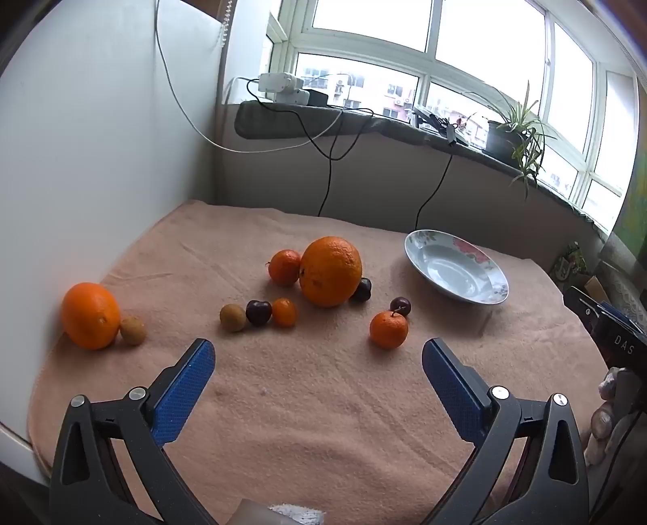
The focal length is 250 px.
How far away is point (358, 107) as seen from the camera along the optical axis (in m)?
1.083

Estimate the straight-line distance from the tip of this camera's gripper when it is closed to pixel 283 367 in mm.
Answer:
85

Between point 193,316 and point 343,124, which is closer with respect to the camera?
point 193,316

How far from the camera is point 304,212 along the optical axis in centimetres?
56.4

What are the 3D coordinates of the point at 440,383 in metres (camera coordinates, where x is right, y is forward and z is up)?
(0.050, 0.085, -0.048)

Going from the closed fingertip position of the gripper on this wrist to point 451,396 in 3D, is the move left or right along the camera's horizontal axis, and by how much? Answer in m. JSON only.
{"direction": "right", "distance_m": 0.050}

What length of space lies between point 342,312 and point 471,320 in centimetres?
17.3

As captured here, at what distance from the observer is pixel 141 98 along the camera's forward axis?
20.2 centimetres

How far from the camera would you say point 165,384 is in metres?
0.069

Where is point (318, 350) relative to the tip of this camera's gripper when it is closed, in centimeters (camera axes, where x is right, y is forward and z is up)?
(0.0, 8.3, -3.8)

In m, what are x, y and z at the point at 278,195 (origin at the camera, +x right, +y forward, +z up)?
(-0.091, 0.547, 0.166)

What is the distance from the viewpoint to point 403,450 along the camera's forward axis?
0.142m

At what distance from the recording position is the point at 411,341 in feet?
0.766

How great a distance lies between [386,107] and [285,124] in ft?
3.027

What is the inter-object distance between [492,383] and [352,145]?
0.476 m

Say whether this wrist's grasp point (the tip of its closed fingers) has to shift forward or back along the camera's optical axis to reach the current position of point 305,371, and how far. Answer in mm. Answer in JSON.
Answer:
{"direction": "forward", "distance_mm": 64}

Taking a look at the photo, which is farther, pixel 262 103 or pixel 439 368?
pixel 262 103

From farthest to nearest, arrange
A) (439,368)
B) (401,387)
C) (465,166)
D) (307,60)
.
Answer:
(307,60) > (465,166) > (401,387) > (439,368)

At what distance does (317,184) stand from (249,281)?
0.329m

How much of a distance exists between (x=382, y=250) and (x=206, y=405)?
31.3cm

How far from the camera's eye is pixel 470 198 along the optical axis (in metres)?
0.527

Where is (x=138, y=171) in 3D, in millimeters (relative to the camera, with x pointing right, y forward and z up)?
(-248, 257, 134)

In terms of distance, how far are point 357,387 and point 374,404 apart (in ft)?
0.068

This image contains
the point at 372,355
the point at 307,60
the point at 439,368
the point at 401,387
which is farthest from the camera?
the point at 307,60

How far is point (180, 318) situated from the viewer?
0.215 meters

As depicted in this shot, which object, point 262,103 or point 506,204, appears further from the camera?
point 506,204

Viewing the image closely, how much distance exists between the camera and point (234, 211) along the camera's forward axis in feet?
1.339
